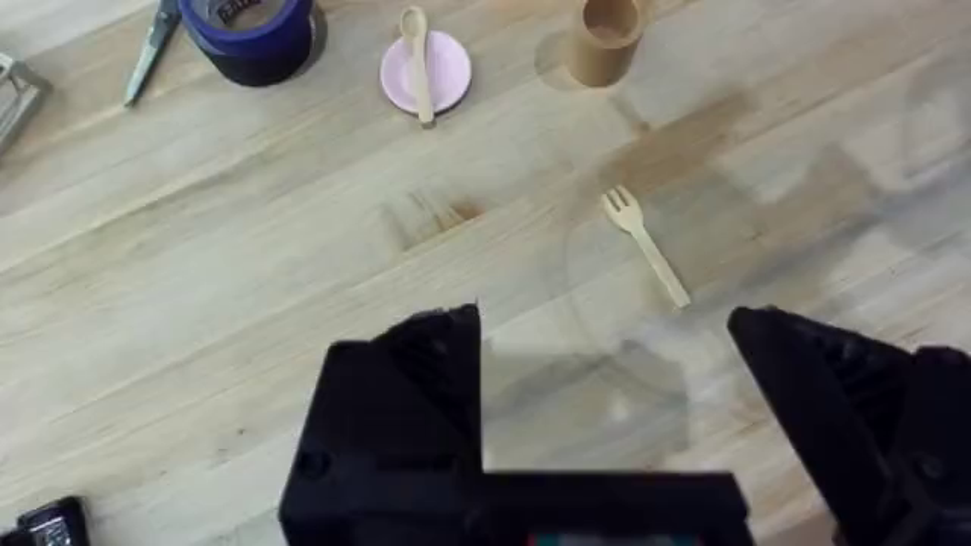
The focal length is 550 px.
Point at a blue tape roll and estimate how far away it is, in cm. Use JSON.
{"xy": [258, 55], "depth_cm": 44.4}
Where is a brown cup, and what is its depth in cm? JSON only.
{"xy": [609, 21], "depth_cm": 46.3}
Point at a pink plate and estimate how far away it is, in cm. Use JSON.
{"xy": [449, 65], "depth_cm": 48.5}
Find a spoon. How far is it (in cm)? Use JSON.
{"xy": [427, 114], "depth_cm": 46.7}
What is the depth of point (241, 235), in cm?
46.8
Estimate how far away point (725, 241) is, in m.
0.46
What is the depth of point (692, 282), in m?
0.45
